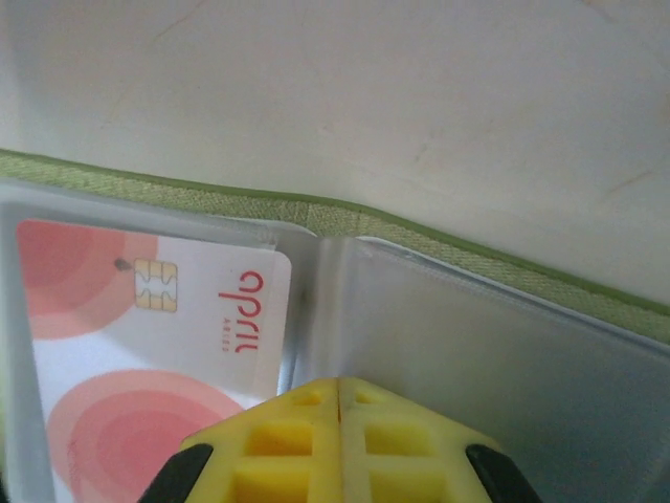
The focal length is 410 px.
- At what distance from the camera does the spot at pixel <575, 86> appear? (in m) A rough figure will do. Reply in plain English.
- The spot at pixel <575, 86> lies at roughly 0.06 m from the camera.
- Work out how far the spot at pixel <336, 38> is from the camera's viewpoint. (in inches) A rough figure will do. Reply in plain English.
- From where the picture was taken, the spot at pixel <336, 38> is about 3 in away.
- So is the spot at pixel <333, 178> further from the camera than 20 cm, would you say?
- No
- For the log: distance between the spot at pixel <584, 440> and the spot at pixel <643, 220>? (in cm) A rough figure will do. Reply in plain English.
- The direct distance between the spot at pixel <584, 440> and the spot at pixel <643, 220> works out to 4 cm.
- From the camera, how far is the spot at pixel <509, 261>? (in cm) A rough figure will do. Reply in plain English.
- From the lens, the spot at pixel <509, 261> is about 7 cm away.
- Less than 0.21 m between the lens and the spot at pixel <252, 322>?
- Yes
